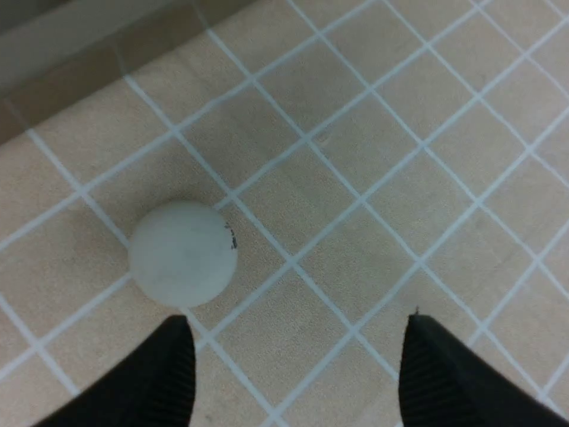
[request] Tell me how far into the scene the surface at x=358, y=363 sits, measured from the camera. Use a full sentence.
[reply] The camera's distance to the surface at x=358, y=363 comes out to 217 millimetres.
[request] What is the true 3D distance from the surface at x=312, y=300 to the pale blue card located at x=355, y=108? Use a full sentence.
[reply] I can't see the pale blue card here.
